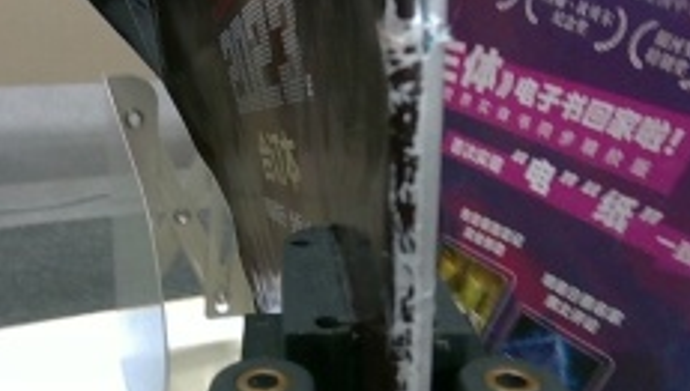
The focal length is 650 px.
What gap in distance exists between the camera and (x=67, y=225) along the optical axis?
154.2 cm

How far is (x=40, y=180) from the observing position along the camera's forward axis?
1690 millimetres

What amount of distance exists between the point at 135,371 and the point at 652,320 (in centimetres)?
26.4

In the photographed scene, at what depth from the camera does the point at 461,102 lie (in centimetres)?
26.6

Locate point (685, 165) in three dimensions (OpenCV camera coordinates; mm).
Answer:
(98, -8, 196)

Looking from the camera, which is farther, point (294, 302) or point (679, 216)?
point (679, 216)

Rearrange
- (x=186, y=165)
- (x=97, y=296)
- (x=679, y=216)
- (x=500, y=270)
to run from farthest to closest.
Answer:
1. (x=97, y=296)
2. (x=186, y=165)
3. (x=500, y=270)
4. (x=679, y=216)

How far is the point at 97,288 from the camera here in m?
1.375

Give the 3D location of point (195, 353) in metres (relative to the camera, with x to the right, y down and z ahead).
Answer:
(-0.089, 0.094, 0.373)

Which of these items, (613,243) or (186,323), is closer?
(613,243)

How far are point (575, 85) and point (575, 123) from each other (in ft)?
0.043

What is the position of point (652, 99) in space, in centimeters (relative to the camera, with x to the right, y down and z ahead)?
(9.2, -2.8, 20.4)

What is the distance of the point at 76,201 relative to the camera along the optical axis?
163.8cm

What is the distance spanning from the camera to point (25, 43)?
135.2 centimetres

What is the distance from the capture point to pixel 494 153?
0.836 feet

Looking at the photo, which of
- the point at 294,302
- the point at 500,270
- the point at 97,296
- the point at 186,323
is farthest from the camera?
the point at 97,296

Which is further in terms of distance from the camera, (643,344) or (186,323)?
(186,323)

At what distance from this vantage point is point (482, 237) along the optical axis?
0.259 m

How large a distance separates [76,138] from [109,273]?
665 millimetres

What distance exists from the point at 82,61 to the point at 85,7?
0.121m

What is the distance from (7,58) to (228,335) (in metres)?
1.226

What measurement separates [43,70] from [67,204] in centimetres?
37.2

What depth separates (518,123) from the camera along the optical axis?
245 millimetres
